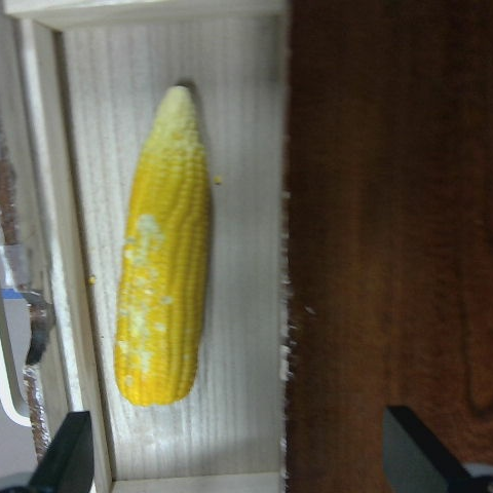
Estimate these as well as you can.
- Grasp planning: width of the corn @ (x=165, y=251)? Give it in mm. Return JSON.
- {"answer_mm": 47}
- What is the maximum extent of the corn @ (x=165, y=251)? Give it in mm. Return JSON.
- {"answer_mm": 185}
